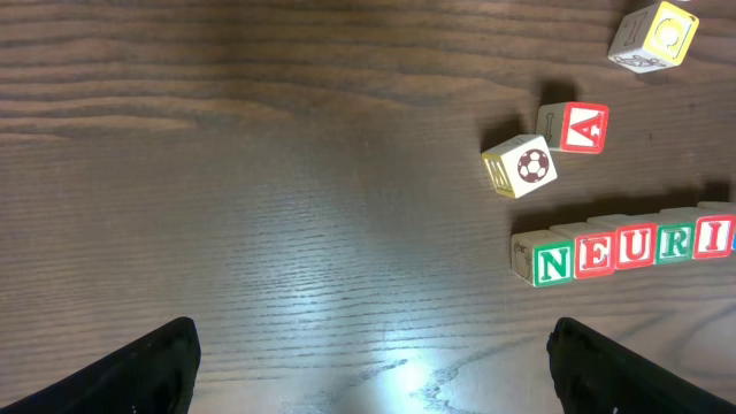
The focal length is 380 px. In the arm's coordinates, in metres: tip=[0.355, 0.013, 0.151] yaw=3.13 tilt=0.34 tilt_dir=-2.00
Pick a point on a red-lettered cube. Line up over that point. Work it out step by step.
Red-lettered cube: at (570, 121)
Spot straight below the gripper: (335, 223)
Error right in the image ≈ 0.144 m
Error up in the image ≈ 0.070 m
Image right, in the arm's axes = (cos(yaw), sin(yaw)) = (cos(3.13), sin(3.13)) = (-1.000, 0.012)
Image up, in the arm's axes = (-sin(yaw), cos(yaw)) = (-0.012, -1.000)
Move = error right × image right + error up × image up = 0.144 × (-1.000, 0.012) + 0.070 × (-0.012, -1.000) = (-0.145, -0.068) m
New position = tip + move = (0.355, 0.013) + (-0.145, -0.068) = (0.210, -0.055) m
Length of the move = √((-0.145)² + (-0.068)²) = 0.160 m
Lined up to begin with (within 0.02 m)? 0.160 ≥ 0.02, so no
